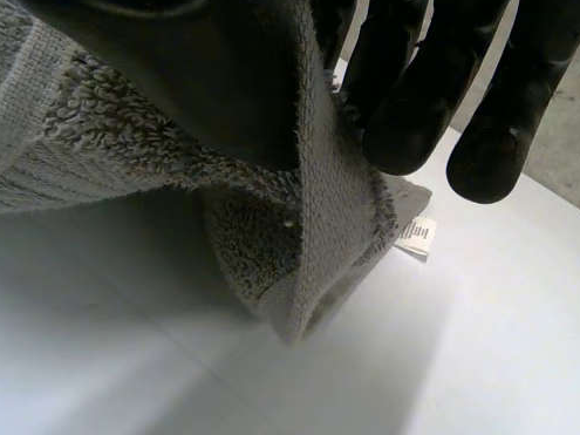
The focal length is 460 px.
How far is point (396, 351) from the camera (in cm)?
21.9
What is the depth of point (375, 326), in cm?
22.6
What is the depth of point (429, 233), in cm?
33.0
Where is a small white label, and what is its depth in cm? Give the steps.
Location: (415, 233)
Endpoints: (404, 228), (431, 242)
Size in pixels = sqrt((431 - 404)^2 + (242 - 228)^2) = 30 px
True size: about 2.1 cm
Distance from the camera = focal length * true size / size in pixels = 460 * 2.1 / 30 = 32.2 cm
